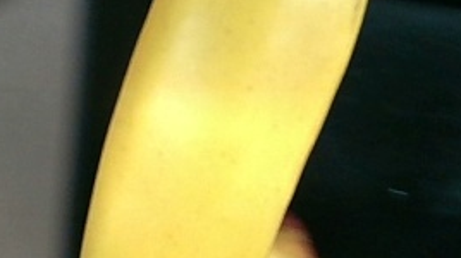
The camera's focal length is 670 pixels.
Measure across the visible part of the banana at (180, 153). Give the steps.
True size ≈ 3.4 cm
Edges: (109, 131), (295, 188)
Apparent size = √((295 − 109)² + (188 − 131)²) = 195 px
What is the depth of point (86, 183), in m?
0.350
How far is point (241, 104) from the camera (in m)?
0.107
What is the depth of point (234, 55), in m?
0.105
